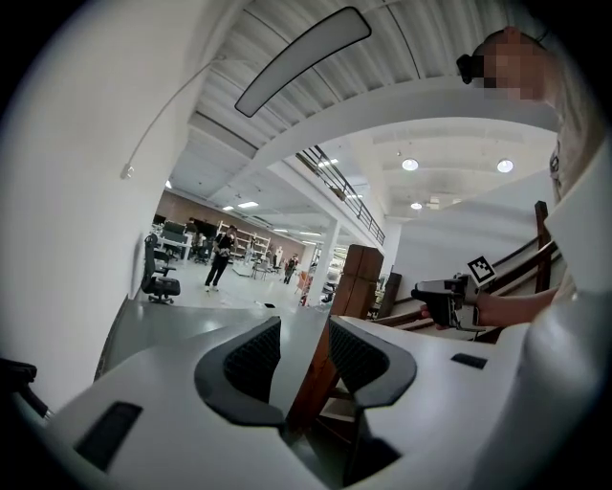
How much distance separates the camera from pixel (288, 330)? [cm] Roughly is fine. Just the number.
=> 205
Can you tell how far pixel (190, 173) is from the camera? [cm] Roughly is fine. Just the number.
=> 336
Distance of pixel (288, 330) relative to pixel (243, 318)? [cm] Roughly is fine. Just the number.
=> 72
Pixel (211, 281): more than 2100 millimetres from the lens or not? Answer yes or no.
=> Yes
